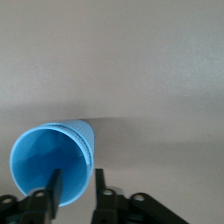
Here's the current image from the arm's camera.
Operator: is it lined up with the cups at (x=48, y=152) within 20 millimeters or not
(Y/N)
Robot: N
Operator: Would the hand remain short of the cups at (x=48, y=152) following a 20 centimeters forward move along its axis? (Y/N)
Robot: N
